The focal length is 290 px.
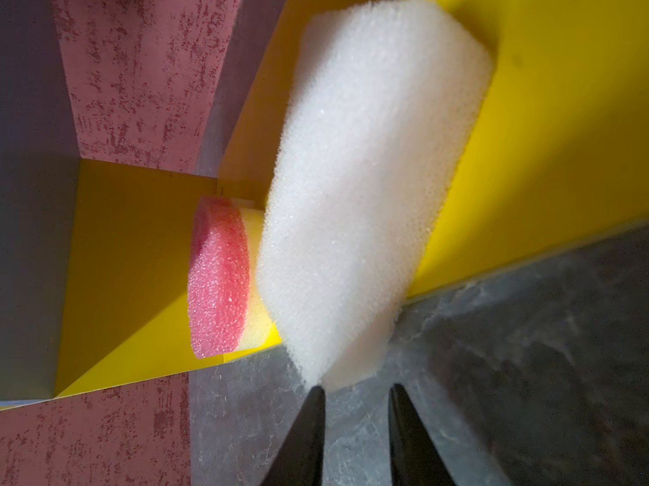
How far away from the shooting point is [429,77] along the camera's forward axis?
0.238 ft

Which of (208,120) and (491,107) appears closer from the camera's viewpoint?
(491,107)

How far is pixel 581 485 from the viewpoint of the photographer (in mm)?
65

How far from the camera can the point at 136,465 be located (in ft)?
1.719

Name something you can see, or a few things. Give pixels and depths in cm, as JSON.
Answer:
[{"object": "off-white sponge", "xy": [360, 165], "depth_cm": 8.7}]

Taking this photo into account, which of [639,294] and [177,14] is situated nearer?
[639,294]

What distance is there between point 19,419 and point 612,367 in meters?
0.709

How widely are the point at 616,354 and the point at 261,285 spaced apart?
0.408 feet

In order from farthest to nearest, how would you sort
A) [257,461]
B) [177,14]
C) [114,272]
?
[177,14], [114,272], [257,461]

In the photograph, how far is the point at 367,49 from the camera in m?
0.081

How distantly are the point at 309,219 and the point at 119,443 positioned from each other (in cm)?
62.6

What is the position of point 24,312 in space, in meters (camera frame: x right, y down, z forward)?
(-0.180, 0.040, 0.194)

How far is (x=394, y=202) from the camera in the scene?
0.282ft

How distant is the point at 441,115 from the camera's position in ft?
0.248

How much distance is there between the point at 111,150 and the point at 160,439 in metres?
0.492

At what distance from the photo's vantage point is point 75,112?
0.474m

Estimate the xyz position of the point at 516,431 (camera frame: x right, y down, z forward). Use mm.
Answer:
(54, 50, 77)

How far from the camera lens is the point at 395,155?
8.1cm
